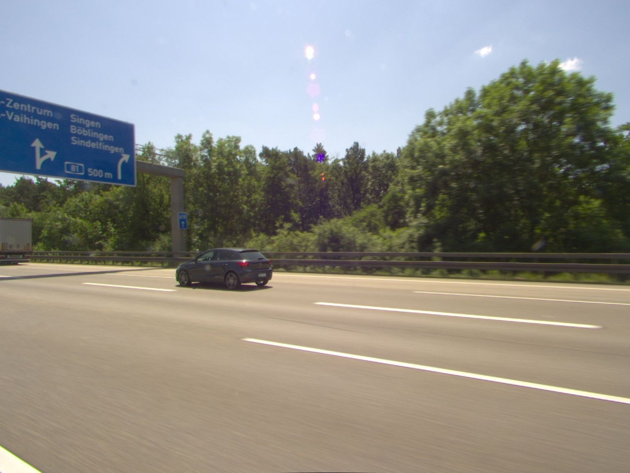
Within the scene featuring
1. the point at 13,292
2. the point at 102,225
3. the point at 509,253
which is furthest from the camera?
the point at 102,225

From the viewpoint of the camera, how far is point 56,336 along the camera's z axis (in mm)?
6693

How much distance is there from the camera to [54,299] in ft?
36.6

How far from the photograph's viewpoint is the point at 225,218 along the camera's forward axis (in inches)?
1562

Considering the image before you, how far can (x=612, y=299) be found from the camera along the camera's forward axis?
416 inches

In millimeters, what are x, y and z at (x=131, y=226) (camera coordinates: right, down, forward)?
(-21860, -1207, 46833)

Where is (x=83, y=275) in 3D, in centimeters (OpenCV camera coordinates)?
(-1184, 194, 2014)

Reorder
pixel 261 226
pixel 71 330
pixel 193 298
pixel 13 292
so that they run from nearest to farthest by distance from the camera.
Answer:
pixel 71 330, pixel 193 298, pixel 13 292, pixel 261 226

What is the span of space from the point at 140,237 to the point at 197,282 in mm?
31114

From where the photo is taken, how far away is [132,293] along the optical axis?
12.6 metres

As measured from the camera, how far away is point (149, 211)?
147 ft

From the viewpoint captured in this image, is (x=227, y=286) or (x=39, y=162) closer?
(x=227, y=286)

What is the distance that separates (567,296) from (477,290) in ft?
8.43

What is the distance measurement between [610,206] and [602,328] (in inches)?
720

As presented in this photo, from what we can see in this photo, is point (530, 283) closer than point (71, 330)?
No

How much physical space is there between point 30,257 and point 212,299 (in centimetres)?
3311

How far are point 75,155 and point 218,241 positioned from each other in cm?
1248

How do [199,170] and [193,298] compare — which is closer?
[193,298]

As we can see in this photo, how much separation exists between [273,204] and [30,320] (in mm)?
32525

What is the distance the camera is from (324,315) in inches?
329

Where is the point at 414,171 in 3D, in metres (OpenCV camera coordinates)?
(7.05, -4.43, 27.15)

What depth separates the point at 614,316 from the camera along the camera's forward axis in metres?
7.96

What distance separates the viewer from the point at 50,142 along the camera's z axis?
2344 centimetres
